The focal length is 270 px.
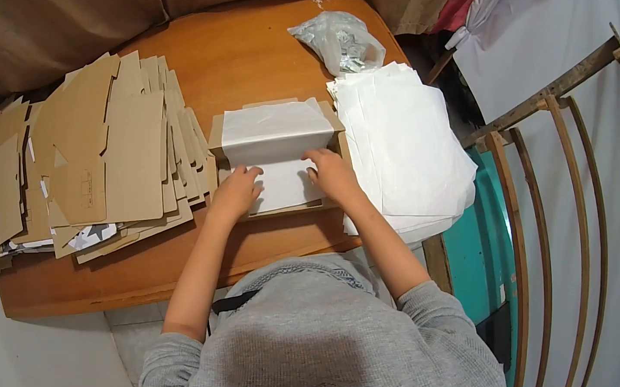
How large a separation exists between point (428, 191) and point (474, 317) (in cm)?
55.3

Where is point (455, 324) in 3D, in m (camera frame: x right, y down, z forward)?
(0.184, 0.160, 0.266)

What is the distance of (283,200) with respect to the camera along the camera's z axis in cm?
55.9

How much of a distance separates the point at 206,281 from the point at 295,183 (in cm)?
28.9

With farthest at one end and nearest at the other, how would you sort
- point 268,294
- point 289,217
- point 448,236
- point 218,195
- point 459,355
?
point 448,236, point 289,217, point 218,195, point 268,294, point 459,355

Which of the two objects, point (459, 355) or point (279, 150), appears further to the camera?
point (279, 150)

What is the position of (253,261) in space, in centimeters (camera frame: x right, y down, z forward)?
(-11.7, 14.3, 54.1)

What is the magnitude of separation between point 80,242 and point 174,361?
35.7 centimetres

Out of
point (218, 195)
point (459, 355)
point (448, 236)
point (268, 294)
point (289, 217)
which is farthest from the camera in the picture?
point (448, 236)

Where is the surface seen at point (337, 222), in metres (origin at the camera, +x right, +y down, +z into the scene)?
(0.059, 0.062, 0.568)

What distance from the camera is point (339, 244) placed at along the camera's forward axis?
57.8 cm

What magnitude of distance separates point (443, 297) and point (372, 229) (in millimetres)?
152

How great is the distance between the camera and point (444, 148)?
1.969ft

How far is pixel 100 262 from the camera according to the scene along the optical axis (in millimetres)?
454

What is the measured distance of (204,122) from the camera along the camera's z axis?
55.3cm

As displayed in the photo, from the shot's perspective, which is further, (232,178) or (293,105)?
(293,105)

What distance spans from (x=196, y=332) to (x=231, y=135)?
0.359m

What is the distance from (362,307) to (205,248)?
0.775 feet

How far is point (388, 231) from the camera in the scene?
41.0 centimetres

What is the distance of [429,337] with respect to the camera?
231 millimetres

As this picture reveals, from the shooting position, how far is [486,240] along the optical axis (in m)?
0.775

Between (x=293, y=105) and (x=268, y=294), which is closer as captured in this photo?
(x=268, y=294)

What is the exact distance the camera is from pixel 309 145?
1.971 ft
